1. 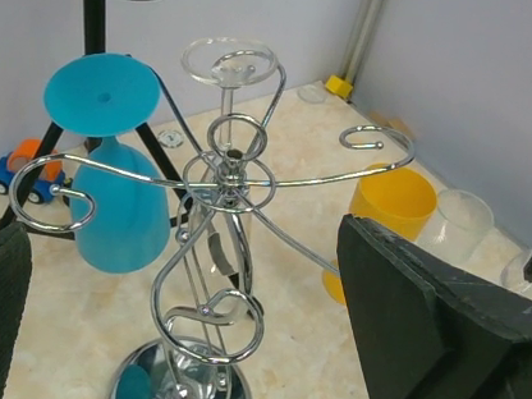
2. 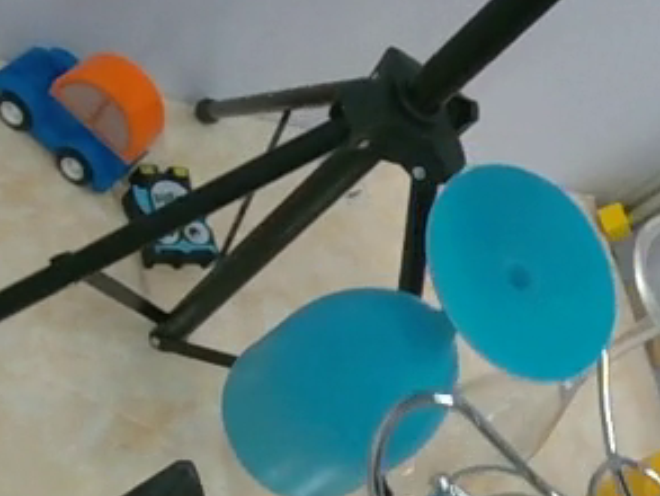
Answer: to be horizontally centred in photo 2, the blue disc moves left.
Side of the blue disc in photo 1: left.
